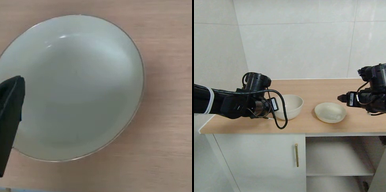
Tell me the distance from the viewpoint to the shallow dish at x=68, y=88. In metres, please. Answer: roughly 0.269m
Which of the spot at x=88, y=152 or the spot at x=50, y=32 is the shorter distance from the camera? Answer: the spot at x=88, y=152
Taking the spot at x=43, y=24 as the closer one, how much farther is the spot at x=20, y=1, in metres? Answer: roughly 0.061m
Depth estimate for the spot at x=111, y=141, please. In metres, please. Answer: roughly 0.227m
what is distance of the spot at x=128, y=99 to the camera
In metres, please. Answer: roughly 0.249m
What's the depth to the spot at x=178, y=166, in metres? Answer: roughly 0.215m
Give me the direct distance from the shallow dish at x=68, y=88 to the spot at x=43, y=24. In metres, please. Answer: roughly 0.078m
